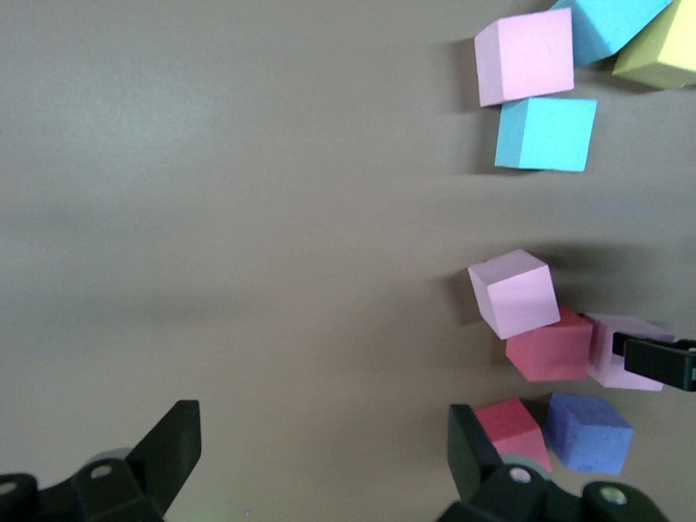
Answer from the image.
Is pixel [189, 436] nearer to the point the photo was taken from than pixel [69, 58]? (Y/N)

Y

How far back from the lens is pixel [178, 159]? Reply in plain English.

Pixel [178, 159] sits 41.4 cm from the camera.

the depth at pixel [589, 446]? Reply in plain English.

In camera coordinates, pixel [589, 446] has a depth of 44.5 cm.

Tell me the distance from the camera to pixel [83, 100]. Reply in plain English.

Along the camera's viewing axis, pixel [83, 100] is 39.8 cm out.

Compute the depth of pixel [153, 133] in camera coordinates. Reply in plain English.

The depth at pixel [153, 133] is 40.7 cm.

